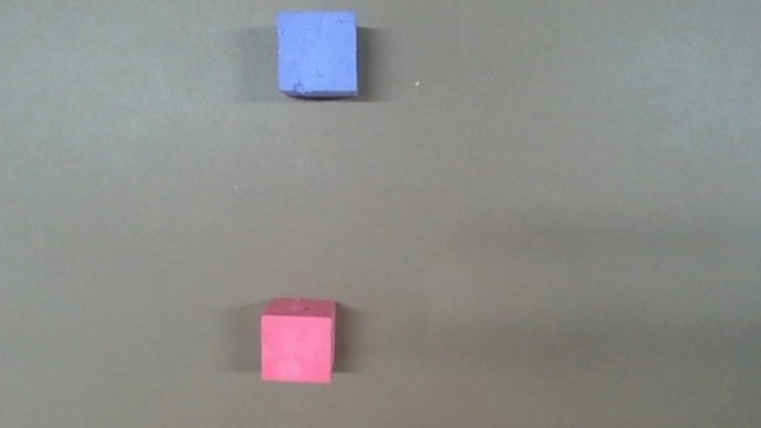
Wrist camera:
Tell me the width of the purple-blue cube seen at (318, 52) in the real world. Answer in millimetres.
roughly 63 millimetres
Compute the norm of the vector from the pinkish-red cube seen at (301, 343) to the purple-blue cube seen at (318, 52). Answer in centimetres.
roughly 23.6 centimetres
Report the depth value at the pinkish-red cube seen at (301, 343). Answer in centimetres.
roughly 56.3 centimetres
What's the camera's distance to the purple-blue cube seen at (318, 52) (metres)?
roughly 0.511 metres
